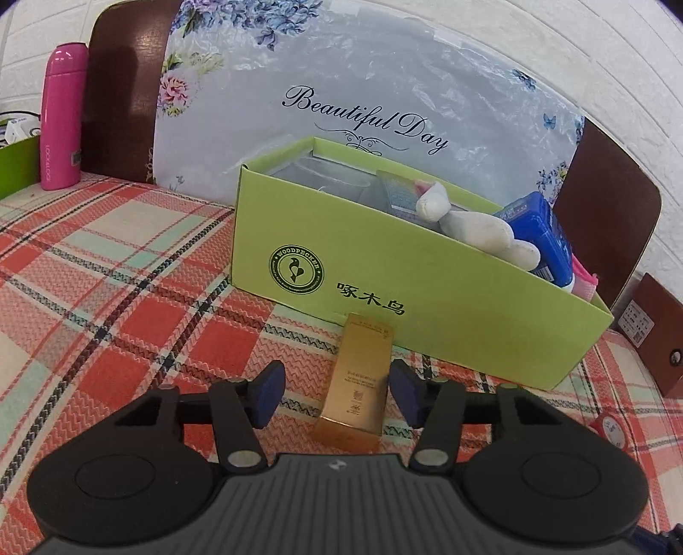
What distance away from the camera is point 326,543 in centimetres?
3.8

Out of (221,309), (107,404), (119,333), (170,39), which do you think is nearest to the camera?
(107,404)

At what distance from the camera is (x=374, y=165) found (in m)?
0.299

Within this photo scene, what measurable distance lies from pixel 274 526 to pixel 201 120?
0.368m

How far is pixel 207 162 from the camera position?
32.5 centimetres

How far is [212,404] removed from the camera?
83mm

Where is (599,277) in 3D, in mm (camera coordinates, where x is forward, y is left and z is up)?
(343, -379, 16)

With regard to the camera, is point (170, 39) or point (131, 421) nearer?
point (131, 421)

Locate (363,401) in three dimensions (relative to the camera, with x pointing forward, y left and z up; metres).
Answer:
(0.149, -0.013, -0.056)

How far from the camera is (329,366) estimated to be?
18.7cm

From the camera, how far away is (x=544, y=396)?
215mm

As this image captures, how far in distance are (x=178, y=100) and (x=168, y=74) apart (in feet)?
0.124

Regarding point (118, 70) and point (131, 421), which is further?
point (118, 70)

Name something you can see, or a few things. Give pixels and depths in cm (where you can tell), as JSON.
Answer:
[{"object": "blue pack", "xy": [538, 235], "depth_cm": 16.5}, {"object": "white plush toy", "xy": [470, 226], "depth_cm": 17.2}, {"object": "lime-green cardboard box", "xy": [384, 273], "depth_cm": 18.8}, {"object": "pink bottle", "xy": [62, 115]}, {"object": "slim gold box", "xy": [359, 376], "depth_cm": 16.2}]

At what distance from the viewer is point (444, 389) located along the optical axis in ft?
0.308

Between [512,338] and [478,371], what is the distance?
3.9cm

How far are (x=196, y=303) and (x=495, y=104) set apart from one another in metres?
0.332

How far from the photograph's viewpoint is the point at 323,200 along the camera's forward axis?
169mm
